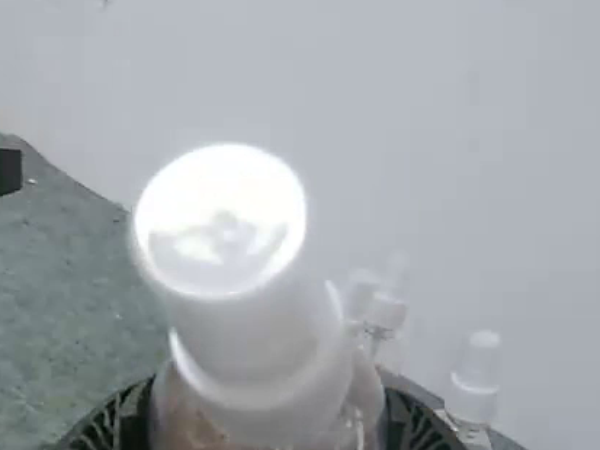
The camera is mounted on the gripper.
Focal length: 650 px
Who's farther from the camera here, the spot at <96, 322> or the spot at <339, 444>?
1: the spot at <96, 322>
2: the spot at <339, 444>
1

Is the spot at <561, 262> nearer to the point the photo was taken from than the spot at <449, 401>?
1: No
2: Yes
1

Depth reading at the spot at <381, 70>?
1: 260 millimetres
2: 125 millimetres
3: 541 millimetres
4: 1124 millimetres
3

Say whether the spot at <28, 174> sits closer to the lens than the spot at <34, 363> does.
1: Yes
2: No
2

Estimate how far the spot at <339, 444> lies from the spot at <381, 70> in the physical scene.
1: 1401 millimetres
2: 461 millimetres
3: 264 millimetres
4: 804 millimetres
2

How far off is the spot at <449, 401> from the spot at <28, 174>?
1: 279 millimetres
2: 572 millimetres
2

